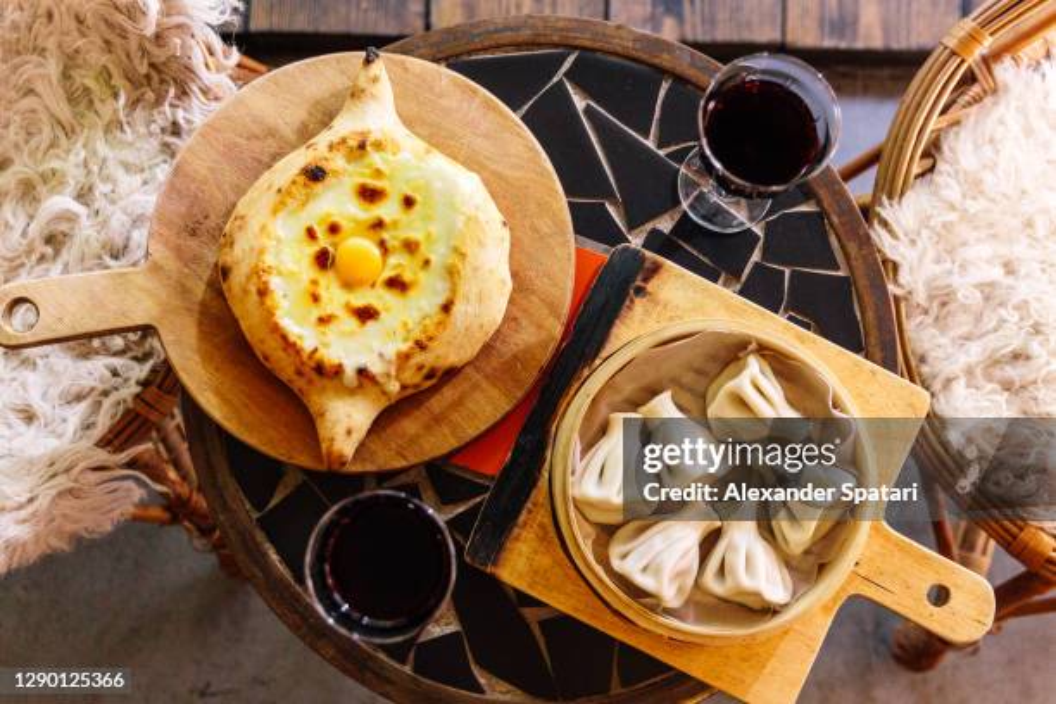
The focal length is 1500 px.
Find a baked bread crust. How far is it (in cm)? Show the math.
Location: (385, 302)
Opposite edges: (337, 468), (382, 61)
Span in the image = √((382 - 337)² + (468 - 61)²) = 409 px
Real span ≈ 30.7 cm
Depth = focal length × real span / span in the image = 1500 × 30.7 / 409 = 112.6 cm
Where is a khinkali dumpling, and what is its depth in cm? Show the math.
Location: (660, 556)
Opposite edges: (609, 559), (699, 554)
Span in the image = √((699 - 609)² + (559 - 554)²) = 90 px
Real span ≈ 6.0 cm
Depth = focal length × real span / span in the image = 1500 × 6.0 / 90 = 100.0 cm
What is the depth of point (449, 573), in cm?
115.4
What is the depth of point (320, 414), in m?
1.12
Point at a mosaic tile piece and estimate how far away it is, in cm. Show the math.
Location: (499, 634)
Opposite edges: (459, 565), (542, 696)
Span in the image = √((542 - 459)² + (696 - 565)²) = 155 px
Real span ≈ 12.2 cm
Depth = focal length × real span / span in the image = 1500 × 12.2 / 155 = 118.1 cm
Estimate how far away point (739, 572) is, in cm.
99.4
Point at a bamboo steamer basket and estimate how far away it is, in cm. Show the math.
Location: (577, 537)
Opposite edges: (590, 375), (808, 609)
Span in the image = √((808 - 590)² + (609 - 375)²) = 320 px
Real span ≈ 21.3 cm
Depth = focal length × real span / span in the image = 1500 × 21.3 / 320 = 99.8 cm
